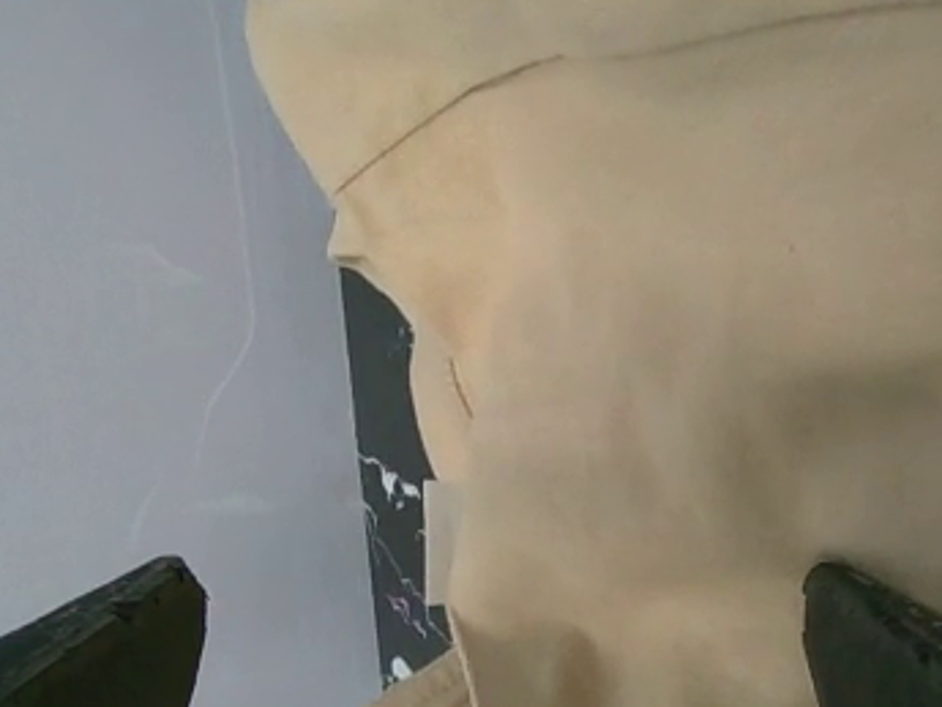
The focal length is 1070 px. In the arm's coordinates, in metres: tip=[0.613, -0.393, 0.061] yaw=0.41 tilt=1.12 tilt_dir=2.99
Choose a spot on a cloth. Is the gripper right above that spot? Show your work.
Cloth: pixel (861, 176)
Where the gripper would land: (644, 554)
Offset right in the picture ~ 0.031 m
Offset up in the picture ~ 0.059 m
Picture right, in the arm's axes = (cos(yaw), sin(yaw)) = (cos(0.41), sin(0.41)) = (0.917, 0.399)
Picture up, in the arm's axes = (-sin(yaw), cos(yaw)) = (-0.399, 0.917)
Move = offset right * picture right + offset up * picture up = 0.031 * (0.917, 0.399) + 0.059 * (-0.399, 0.917) = (0.005, 0.066) m
Goal = tip + move = (0.613, -0.393) + (0.005, 0.066) = (0.618, -0.327) m
Distance to move = sqrt(0.005**2 + 0.066**2) = 0.066 m
Lined up (within 0.02 m)? 0.066 >= 0.02, so no
